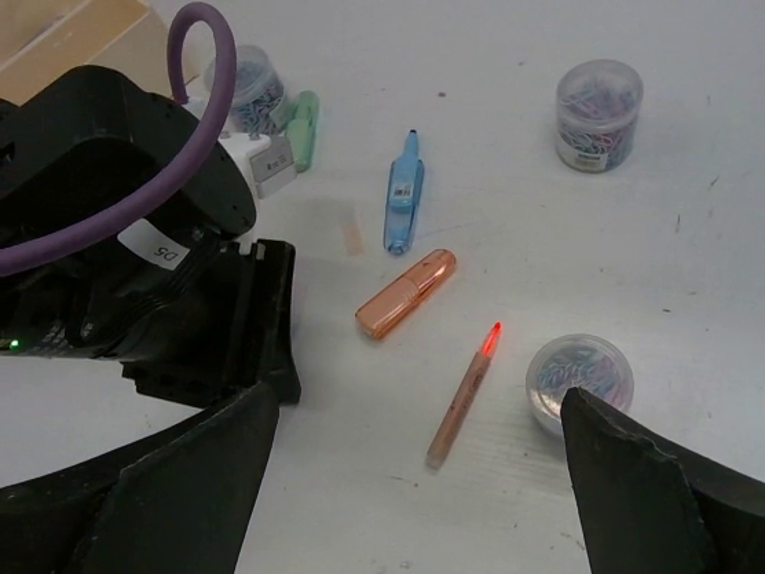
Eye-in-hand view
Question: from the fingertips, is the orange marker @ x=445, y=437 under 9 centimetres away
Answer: no

